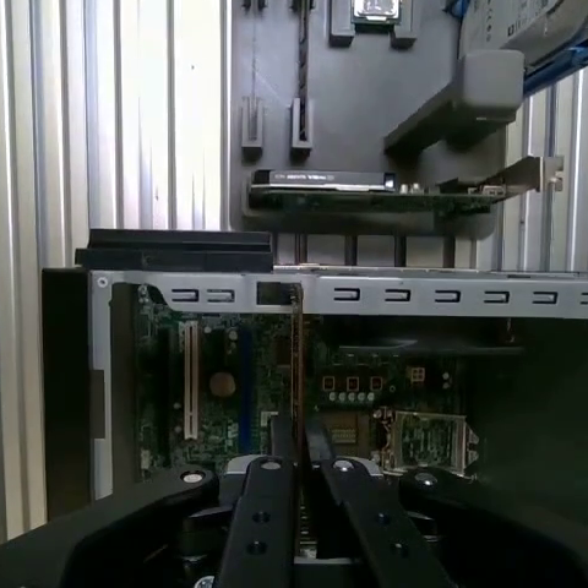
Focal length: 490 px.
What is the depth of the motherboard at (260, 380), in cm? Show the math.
True size ≈ 25.1 cm
Endpoints: (138, 382), (462, 377)
Size in pixels = √((462 − 138)² + (382 − 377)²) = 324 px
Depth = focal length × true size / size in pixels = 490 × 25.1 / 324 = 38.0 cm
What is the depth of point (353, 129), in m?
0.362
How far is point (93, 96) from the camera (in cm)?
36.1
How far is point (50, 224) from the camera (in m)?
0.367
